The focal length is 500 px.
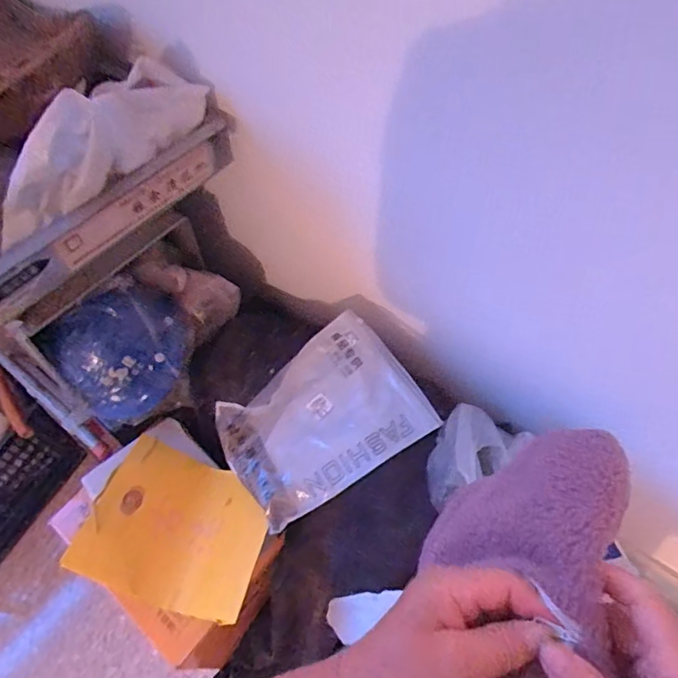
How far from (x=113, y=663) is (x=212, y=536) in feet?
1.986

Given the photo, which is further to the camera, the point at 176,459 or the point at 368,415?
the point at 176,459

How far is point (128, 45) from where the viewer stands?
0.782m

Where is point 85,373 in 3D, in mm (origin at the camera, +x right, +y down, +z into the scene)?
(-387, 53, 765)

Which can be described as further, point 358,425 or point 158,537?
point 158,537

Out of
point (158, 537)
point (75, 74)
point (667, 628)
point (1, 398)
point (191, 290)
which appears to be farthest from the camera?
point (1, 398)

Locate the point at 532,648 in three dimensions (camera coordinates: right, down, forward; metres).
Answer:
(0.099, 0.157, 0.255)

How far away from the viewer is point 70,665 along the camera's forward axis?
109.2 centimetres

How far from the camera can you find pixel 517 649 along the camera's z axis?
0.253 metres

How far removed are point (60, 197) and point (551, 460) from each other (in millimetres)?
607

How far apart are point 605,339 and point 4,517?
1.316 meters

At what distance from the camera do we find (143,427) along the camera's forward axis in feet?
2.782

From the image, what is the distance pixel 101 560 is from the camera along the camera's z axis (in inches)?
28.16

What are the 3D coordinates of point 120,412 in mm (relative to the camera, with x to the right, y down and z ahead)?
(-352, 119, 806)

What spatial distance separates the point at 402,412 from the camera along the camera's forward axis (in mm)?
683

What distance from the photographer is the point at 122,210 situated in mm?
636

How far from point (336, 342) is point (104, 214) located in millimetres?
349

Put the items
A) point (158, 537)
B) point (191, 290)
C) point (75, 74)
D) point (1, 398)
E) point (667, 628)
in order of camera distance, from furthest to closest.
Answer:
point (1, 398) > point (191, 290) > point (158, 537) > point (75, 74) > point (667, 628)

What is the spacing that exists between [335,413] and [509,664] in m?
0.475

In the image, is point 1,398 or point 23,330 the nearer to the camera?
point 23,330

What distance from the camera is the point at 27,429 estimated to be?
107.8 cm

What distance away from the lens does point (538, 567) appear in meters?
0.274

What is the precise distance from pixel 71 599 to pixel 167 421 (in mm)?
666
